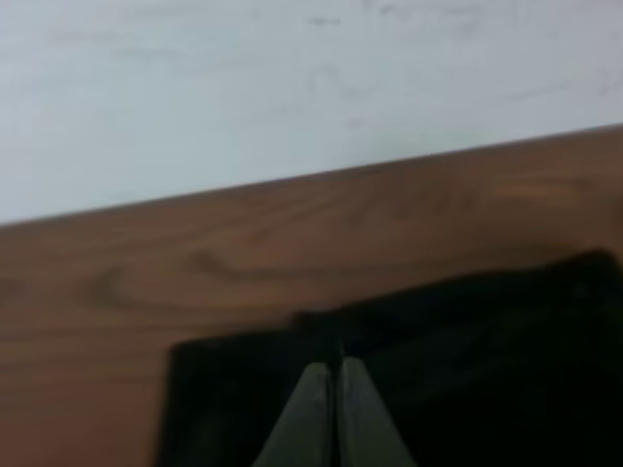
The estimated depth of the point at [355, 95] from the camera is 14.8 inches.
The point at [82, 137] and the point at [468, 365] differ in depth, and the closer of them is the point at [468, 365].
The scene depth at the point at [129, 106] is 14.1 inches.
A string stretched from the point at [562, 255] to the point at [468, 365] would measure 5.1 inches.
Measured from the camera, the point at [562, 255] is 13.7 inches away.
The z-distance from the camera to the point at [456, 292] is 11.7 inches.
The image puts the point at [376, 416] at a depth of 2.8 inches.
